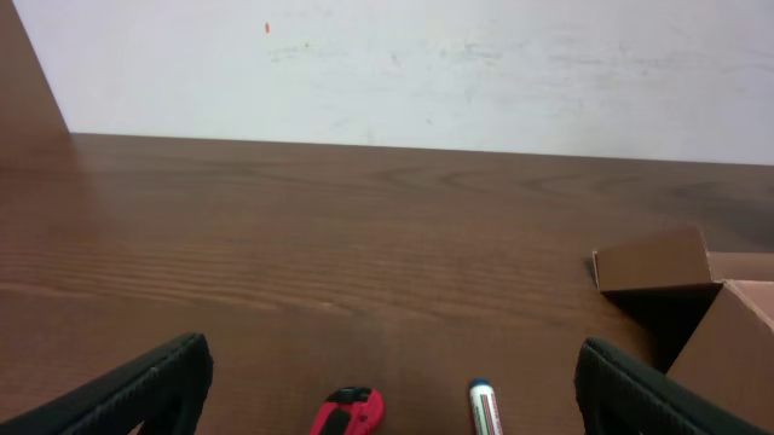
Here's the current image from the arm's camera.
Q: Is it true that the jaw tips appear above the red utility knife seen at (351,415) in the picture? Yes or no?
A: Yes.
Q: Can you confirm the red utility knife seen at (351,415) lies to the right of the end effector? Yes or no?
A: no
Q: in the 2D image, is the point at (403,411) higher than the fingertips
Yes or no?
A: No.
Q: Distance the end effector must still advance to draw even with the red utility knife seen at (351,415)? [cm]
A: 9.1 centimeters ahead.
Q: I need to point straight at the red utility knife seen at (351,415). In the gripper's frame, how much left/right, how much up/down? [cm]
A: The gripper should go 2.3 centimeters left and 14.2 centimeters down.
